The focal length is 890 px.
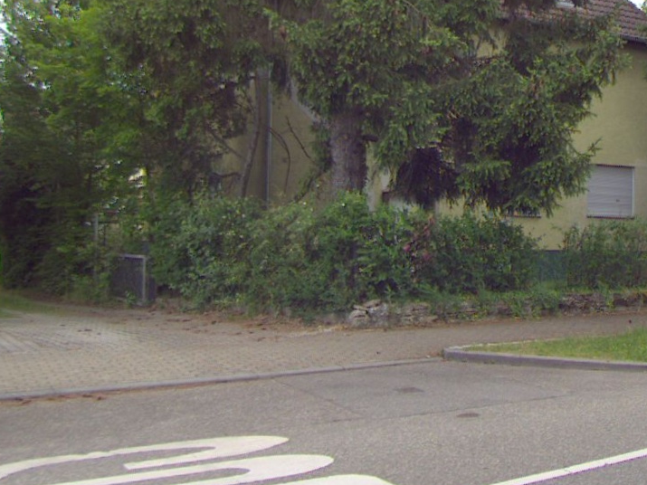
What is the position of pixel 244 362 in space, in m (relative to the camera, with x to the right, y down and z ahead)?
(-0.83, 1.23, 9.79)

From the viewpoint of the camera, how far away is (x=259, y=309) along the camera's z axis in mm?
14167

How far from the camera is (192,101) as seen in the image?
17.1 metres

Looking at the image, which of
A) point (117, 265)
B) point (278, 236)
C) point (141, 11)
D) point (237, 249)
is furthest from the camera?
point (117, 265)

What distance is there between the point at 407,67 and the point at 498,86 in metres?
1.49

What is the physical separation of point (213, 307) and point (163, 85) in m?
5.02

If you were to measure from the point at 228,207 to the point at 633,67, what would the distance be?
15008 millimetres

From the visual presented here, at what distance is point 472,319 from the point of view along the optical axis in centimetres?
1251

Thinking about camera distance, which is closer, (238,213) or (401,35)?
(401,35)

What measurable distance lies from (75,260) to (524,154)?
1401 centimetres

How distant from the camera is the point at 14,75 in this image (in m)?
22.1

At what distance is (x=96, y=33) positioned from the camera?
17.4 meters

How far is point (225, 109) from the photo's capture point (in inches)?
659

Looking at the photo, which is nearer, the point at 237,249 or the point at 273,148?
the point at 237,249

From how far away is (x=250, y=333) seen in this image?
1194 cm

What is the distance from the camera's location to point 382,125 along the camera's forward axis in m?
12.4

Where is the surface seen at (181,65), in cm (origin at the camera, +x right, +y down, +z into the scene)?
(-265, -321, 1701)

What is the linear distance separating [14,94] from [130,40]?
281 inches

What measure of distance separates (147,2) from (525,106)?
5739 mm

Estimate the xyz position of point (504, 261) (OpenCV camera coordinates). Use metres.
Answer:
(2.77, 0.28, 13.45)

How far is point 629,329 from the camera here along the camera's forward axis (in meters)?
11.2

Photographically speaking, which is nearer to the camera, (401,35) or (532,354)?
(532,354)

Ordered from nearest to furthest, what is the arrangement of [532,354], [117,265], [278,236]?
[532,354], [278,236], [117,265]
